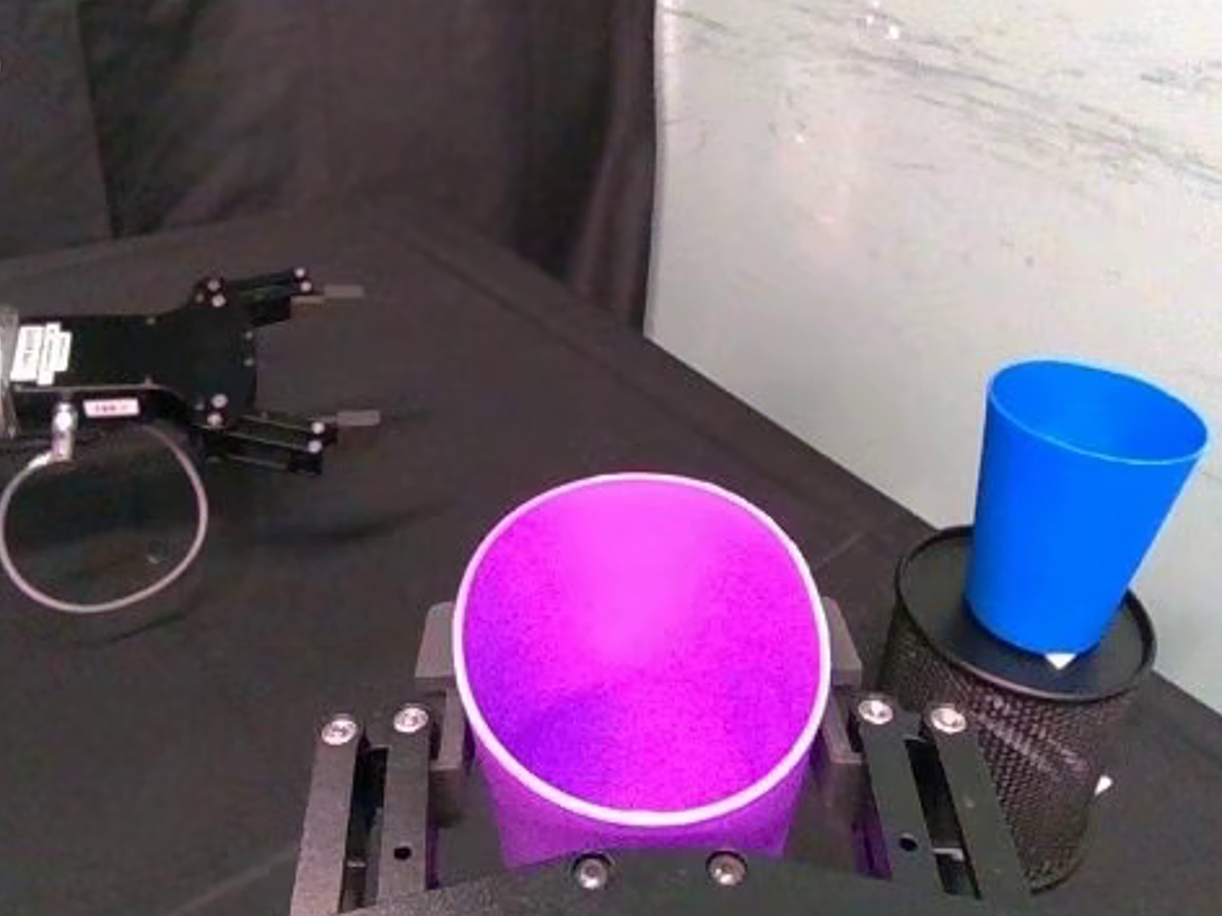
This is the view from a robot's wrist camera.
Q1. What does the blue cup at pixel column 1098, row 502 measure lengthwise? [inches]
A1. About 3.7 in

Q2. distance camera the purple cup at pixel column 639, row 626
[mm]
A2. About 170 mm

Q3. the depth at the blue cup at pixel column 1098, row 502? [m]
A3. About 0.294 m

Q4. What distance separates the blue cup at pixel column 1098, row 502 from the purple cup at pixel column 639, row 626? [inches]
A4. About 7.5 in

